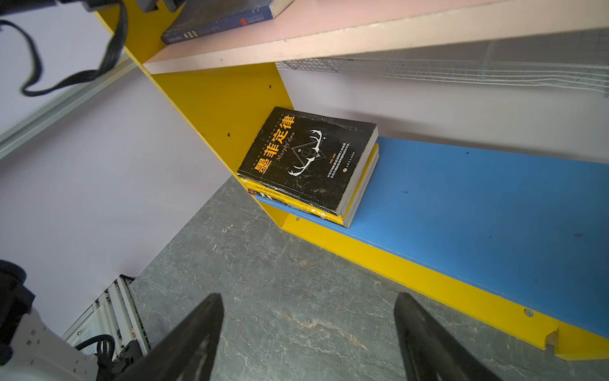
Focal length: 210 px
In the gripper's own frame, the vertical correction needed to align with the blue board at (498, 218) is 7.4 centimeters down.
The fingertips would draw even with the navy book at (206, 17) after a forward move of 20.8 centimeters.
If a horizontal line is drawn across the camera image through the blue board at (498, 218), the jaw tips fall below it.
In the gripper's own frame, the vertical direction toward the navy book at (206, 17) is up.
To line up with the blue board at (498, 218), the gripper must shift right.
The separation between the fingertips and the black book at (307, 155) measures 27.2 centimeters.
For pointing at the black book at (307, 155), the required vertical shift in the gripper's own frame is down.
